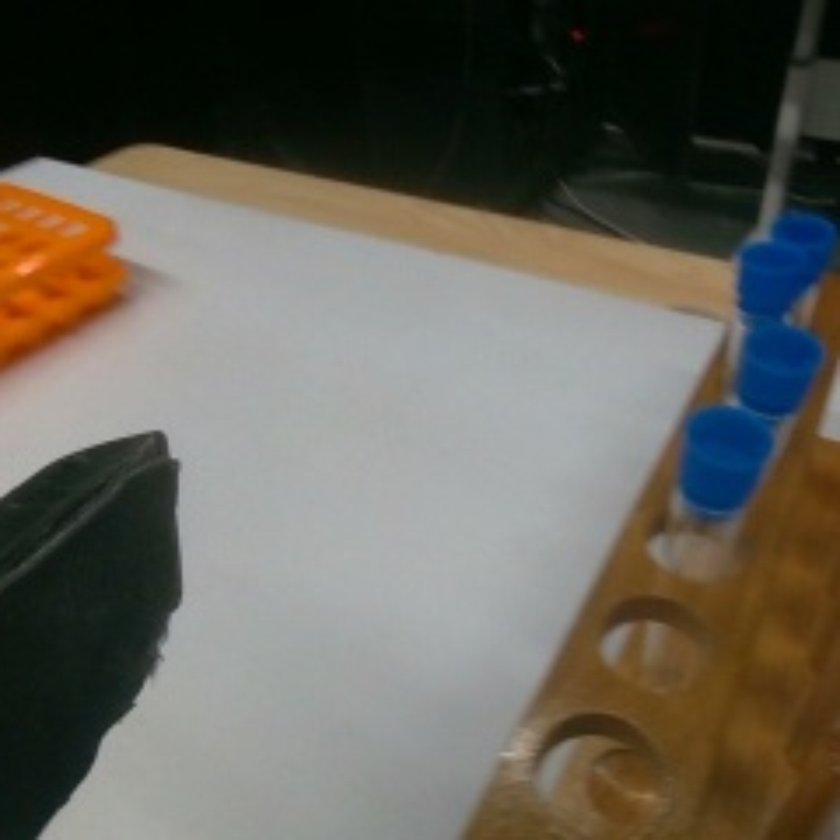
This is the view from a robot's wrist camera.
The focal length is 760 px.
the blue cap located at (729, 439) est. width = 1.4 cm
the blue cap located at (729, 439) z-depth = 14.6 cm
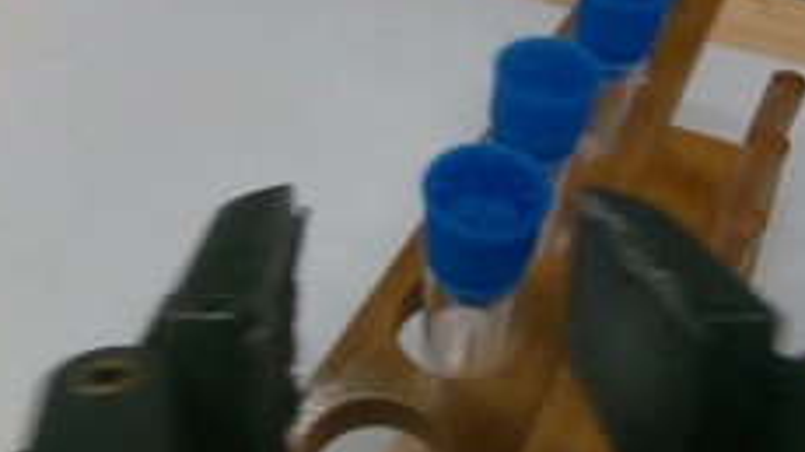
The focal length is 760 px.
the blue cap located at (488, 190) z-depth = 8.6 cm
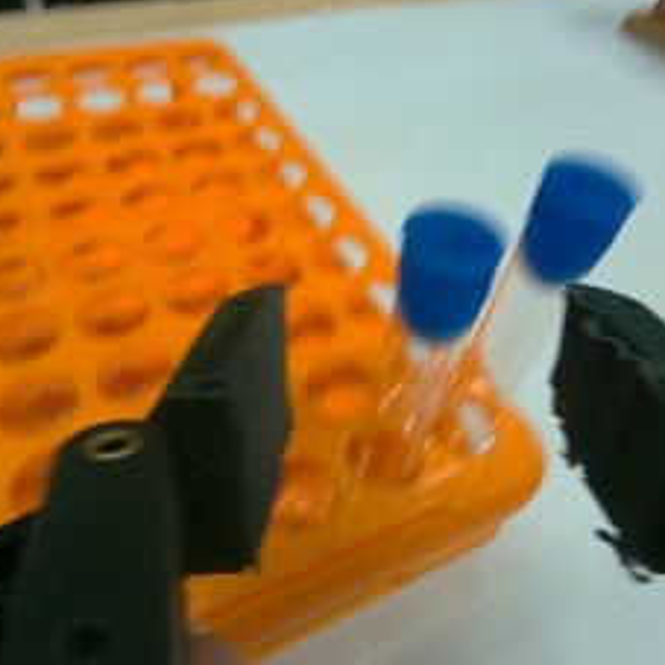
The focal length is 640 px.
the blue plastic cap located at (449, 241) z-depth = 9.9 cm
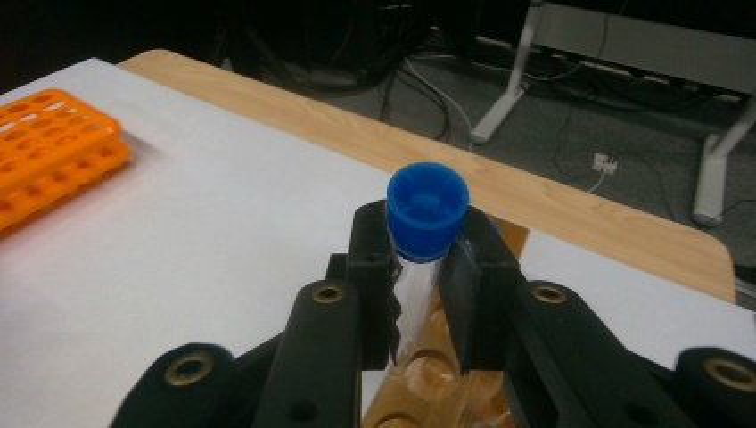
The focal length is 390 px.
the orange rack z-depth = 33.9 cm
